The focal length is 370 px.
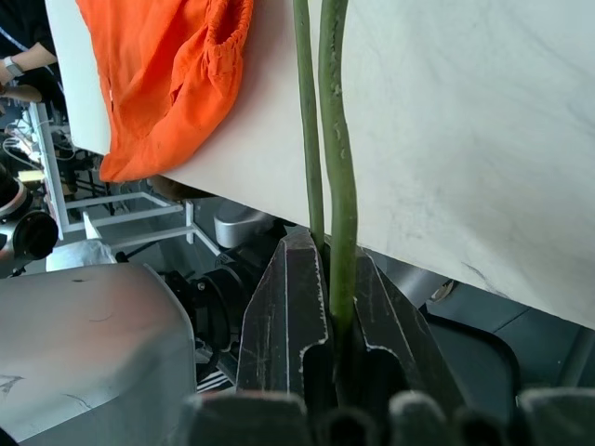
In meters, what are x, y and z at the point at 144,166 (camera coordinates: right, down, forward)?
(-0.134, -0.050, 0.328)

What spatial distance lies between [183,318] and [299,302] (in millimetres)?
251

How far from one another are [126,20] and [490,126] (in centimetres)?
32.3

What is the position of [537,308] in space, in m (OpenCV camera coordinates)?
(0.078, 0.027, 0.115)

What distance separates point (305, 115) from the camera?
0.328ft

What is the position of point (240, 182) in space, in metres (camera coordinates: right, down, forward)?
(-0.034, -0.026, 0.235)

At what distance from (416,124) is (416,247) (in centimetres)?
4.8

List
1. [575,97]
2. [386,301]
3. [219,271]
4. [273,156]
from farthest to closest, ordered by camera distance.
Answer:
1. [219,271]
2. [273,156]
3. [575,97]
4. [386,301]

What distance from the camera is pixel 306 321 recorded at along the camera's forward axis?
60 mm

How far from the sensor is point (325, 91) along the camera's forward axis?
0.064m

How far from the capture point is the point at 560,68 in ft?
0.328

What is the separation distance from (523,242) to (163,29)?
23.1 centimetres

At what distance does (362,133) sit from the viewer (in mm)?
155

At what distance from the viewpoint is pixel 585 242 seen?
0.104 m

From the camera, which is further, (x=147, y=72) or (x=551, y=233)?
(x=147, y=72)

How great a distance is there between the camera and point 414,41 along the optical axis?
5.14 inches

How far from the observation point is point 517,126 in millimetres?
111

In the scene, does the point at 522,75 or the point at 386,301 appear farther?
the point at 522,75

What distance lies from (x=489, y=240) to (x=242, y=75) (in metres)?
0.156

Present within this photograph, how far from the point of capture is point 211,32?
0.606ft

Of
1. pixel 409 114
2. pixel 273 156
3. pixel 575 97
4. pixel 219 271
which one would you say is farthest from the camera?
pixel 219 271

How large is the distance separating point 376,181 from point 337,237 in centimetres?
9.5
